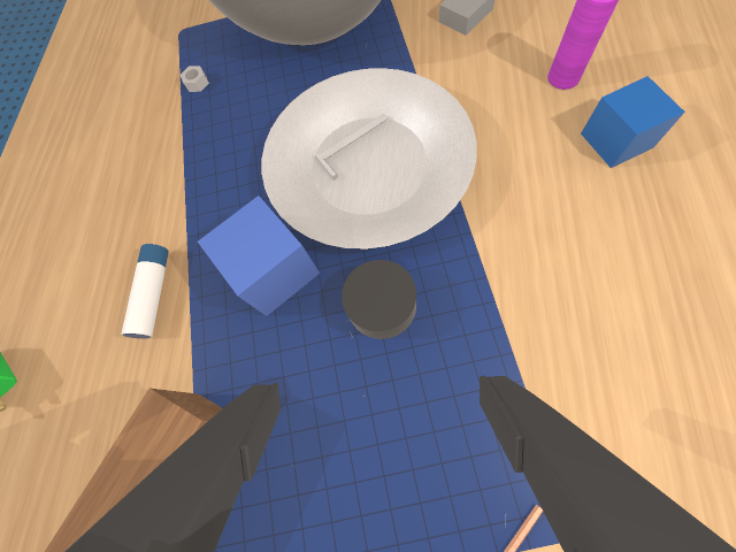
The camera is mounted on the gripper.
need to line up on the block @ (135,455), how much each way
Answer in cm. Use a full sentence.
Centering the claw on the block @ (135,455) means moving it 12.1 centimeters left and 6.7 centimeters down.

Which way to the block @ (259,257) from the tool tip, left or right? Use a full sentence.
Relative to the gripper, the block @ (259,257) is on the left.

The hex key @ (344,144) - right of the hand or not? Reply YES or NO.
NO

Starting from the current fingertip position, how should the arm move in the gripper frame to reach the plate @ (374,168), in cm? Use a full sentence.
To touch the plate @ (374,168), the robot must shift its gripper 0.0 centimeters left, 8.1 centimeters up and 19.2 centimeters forward.

Tell me the distance from the viewpoint to the block @ (259,257). Answer in cm. Use a full sentence.
Measured from the camera, the block @ (259,257) is 23.1 centimeters away.

What's the approach distance from the fingertips to the cylinder @ (580,41), in cm? Use a full sentence.
The forward offset of the cylinder @ (580,41) from the gripper's fingertips along the tool axis is 18.2 centimeters.

